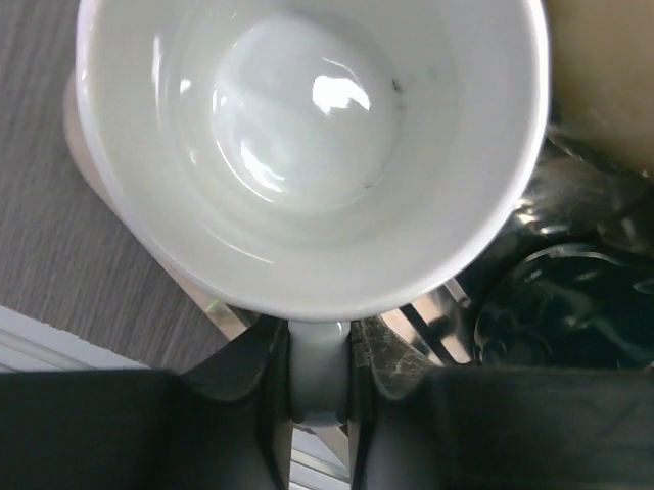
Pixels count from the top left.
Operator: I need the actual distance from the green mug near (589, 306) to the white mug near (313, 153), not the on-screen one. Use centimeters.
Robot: 9.6 centimetres.
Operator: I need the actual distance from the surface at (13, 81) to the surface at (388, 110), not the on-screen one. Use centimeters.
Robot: 14.6 centimetres.
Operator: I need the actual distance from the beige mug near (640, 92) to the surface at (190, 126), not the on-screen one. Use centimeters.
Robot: 10.3 centimetres.
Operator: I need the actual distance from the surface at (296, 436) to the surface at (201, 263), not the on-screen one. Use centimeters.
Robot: 15.6 centimetres.
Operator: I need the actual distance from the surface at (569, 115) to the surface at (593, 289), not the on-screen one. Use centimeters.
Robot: 5.7 centimetres.
